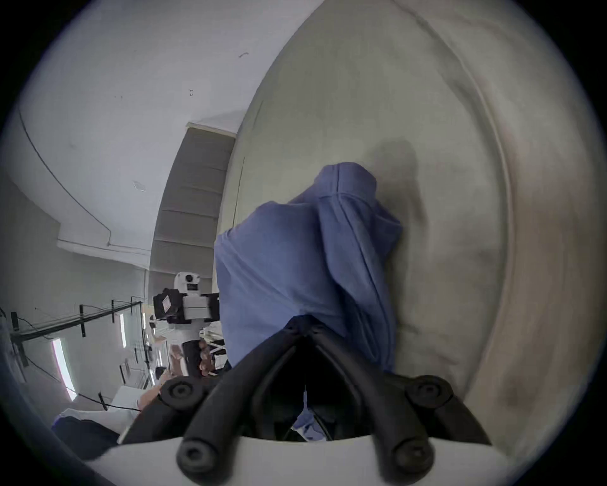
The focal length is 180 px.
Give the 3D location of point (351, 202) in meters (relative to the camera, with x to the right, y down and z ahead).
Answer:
(0.025, -0.022, 0.092)

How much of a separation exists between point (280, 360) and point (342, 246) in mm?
63

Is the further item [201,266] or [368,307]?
[201,266]

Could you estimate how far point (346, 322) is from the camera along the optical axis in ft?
0.309

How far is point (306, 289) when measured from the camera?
0.096 metres

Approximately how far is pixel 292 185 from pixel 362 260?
11.8 cm

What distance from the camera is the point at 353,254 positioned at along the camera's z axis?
0.091 metres

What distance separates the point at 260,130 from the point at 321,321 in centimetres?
42.6

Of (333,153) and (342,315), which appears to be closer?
(342,315)

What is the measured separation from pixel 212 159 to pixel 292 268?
1.136 m

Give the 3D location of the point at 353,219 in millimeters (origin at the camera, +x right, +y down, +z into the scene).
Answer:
(26, -12, 90)

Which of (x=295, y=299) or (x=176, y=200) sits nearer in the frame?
(x=295, y=299)

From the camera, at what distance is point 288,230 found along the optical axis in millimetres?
102

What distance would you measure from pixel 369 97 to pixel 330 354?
158mm

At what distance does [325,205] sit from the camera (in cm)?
10.2

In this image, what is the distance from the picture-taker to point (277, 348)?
7.1 centimetres

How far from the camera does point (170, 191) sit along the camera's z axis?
0.782 metres

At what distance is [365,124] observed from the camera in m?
0.098

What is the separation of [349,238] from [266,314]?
0.076 meters

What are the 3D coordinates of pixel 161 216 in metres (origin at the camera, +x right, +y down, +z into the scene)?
(-0.740, -0.139, 0.740)

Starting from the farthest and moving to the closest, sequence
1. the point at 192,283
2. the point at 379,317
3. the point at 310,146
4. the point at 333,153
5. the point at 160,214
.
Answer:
1. the point at 160,214
2. the point at 192,283
3. the point at 310,146
4. the point at 333,153
5. the point at 379,317

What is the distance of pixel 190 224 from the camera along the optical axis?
2.695 ft

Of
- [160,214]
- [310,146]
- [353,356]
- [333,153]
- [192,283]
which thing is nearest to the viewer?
[353,356]
